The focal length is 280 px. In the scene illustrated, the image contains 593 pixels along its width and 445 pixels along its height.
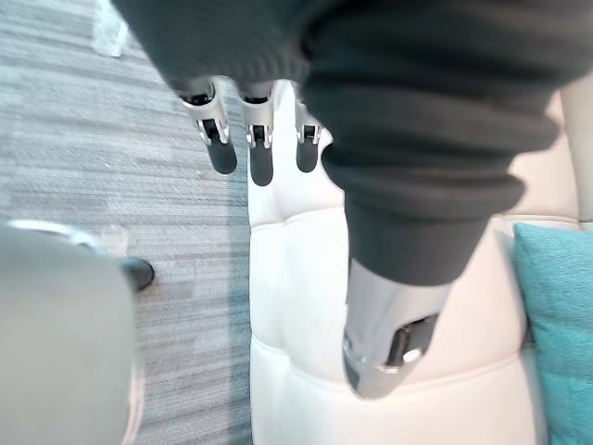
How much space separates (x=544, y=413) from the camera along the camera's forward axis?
1.262 ft

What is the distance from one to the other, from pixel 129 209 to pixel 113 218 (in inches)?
1.27

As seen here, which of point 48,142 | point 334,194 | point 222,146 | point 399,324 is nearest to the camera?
point 399,324

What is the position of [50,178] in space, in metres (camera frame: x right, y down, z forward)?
(-0.467, -0.095, 0.513)

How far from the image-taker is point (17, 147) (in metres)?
0.499

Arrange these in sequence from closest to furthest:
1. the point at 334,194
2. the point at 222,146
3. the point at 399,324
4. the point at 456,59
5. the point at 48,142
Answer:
the point at 456,59, the point at 399,324, the point at 222,146, the point at 334,194, the point at 48,142

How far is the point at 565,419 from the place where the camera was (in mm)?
357

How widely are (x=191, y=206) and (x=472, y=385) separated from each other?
57.5cm

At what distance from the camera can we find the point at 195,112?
0.439ft

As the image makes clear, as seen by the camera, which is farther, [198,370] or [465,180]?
[198,370]

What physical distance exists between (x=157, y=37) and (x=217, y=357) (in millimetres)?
630

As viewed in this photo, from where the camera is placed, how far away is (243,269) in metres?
0.638

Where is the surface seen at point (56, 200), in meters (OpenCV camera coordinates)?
(-0.454, -0.054, 0.511)

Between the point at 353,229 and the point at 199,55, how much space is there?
0.190 feet

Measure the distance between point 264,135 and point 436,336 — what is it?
283 millimetres

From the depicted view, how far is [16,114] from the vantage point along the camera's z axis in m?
0.506

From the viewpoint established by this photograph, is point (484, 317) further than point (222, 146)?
Yes

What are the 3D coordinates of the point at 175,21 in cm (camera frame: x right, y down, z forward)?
(-2.8, -4.5, 6.0)

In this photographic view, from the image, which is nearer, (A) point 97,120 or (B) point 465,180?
(B) point 465,180

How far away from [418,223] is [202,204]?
2.043 ft

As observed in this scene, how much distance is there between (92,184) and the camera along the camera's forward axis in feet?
1.769

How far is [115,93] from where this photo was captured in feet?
1.903

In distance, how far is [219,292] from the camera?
0.611 meters
